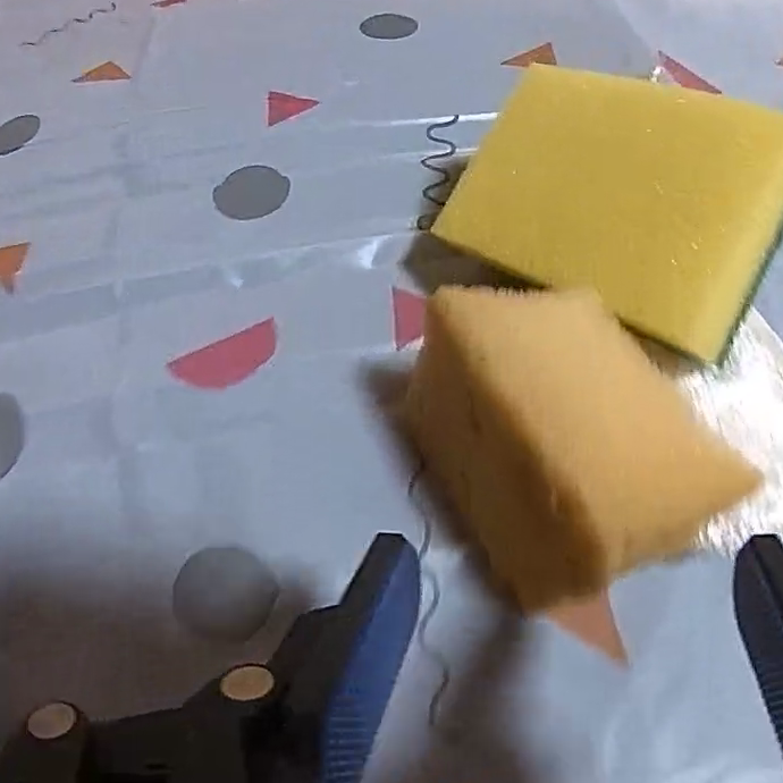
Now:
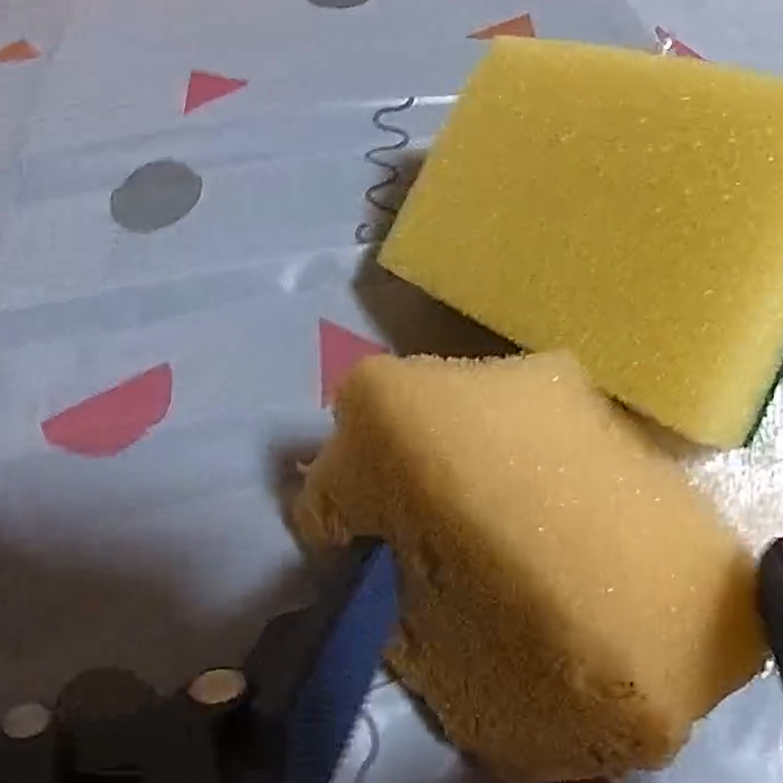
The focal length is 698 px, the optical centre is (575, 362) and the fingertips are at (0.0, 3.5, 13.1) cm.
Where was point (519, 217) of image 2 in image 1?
[547, 202]
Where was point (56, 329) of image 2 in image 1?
[174, 294]
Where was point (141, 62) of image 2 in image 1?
[222, 84]
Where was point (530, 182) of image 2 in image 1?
[554, 178]
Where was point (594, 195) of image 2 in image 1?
[604, 186]
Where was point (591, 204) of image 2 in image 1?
[602, 192]
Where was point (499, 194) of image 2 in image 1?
[530, 187]
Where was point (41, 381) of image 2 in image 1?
[164, 333]
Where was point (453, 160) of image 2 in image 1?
[492, 164]
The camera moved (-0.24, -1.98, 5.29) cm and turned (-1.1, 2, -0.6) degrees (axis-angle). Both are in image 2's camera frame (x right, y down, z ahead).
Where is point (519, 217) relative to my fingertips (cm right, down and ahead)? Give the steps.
In image 1: (547, 202)
Lens distortion: small
Without the rotation = (547, 202) rotated by (1.1, -2, 0.6) degrees = (524, 187)
Parallax in y = 187 − 217 = -30 px
Pixels from centre = 187 − 362 = -175 px
Depth = (focal length × move down − pixels from centre × move ahead) ÷ parallax = (698 × (-1.98) − (-175) × 5.29) ÷ (-30) = (-1382.04 − (-925.75)) ÷ (-30) = -456.29 ÷ (-30) = 15.2 cm
Right of the camera = (x − centre x) × depth ÷ focal length = (519 − 575) × 15.2 ÷ 698 = -1.2 cm
Down from the camera = (y − centre y) × depth ÷ focal length = (217 − 362) × 15.2 ÷ 698 = -3.2 cm
From the fingertips = (right, down, depth) − fingertips = (-1.2, -3.2, 15.2) − (0.0, 3.5, 13.1) = (-1.2, -6.7, 2.1) cm
Between the fingers? no
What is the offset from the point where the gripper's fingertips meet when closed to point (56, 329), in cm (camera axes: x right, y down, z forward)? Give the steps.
In image 1: (174, 294)
Lens distortion: too large to triangulate
Depth by eye ≈ 15.1 cm
Right of the camera ≈ -14.1 cm
Down from the camera ≈ -0.9 cm
From the fingertips = (right, down, depth) − fingertips = (-14.1, -0.9, 15.1) − (0.0, 3.5, 13.1) = (-14.1, -4.4, 2.0) cm
Between the fingers? no
